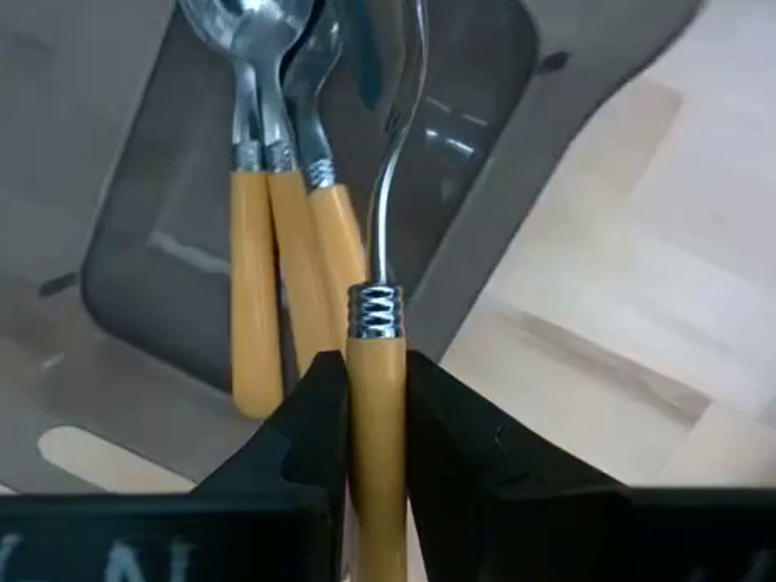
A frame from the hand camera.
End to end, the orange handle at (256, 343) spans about 0.094 m.
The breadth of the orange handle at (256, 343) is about 0.017 m.
